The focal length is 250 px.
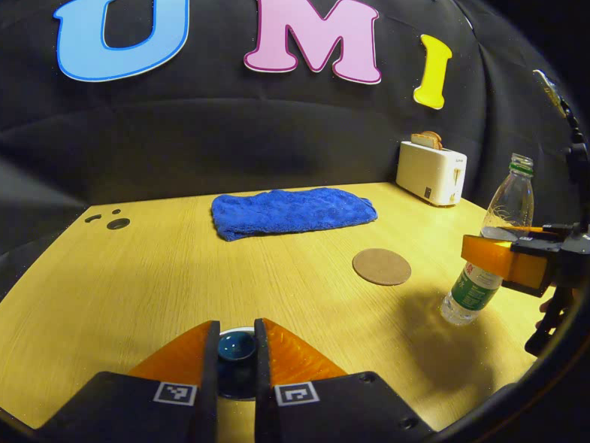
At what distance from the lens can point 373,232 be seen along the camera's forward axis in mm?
456

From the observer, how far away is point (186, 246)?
36.9 cm

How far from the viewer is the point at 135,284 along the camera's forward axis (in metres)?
0.26

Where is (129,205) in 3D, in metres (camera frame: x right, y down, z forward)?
(-0.422, -0.045, 0.507)

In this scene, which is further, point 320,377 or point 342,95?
point 342,95

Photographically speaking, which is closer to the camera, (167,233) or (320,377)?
(320,377)

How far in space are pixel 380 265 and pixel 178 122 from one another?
0.49 metres

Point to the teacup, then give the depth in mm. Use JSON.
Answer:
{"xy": [236, 359], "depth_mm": 102}

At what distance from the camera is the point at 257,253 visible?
0.37 metres

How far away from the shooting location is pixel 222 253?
1.190 ft

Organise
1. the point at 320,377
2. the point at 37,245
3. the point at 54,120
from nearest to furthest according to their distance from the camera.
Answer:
1. the point at 320,377
2. the point at 54,120
3. the point at 37,245

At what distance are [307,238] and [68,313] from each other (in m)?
0.39

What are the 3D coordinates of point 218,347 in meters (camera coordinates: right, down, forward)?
(-0.036, 0.078, 0.108)

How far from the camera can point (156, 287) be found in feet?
0.87

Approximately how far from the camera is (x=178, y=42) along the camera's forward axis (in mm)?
299

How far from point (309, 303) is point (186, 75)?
50.4 centimetres

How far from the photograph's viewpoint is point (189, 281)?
0.29 metres

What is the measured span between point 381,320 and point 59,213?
2.462 feet
